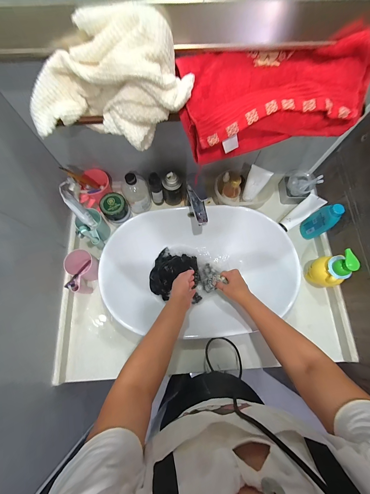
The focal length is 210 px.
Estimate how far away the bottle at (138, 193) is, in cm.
65.4
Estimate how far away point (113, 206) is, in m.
0.62
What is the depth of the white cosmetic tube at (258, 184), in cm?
63.9
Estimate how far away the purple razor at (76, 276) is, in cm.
57.1
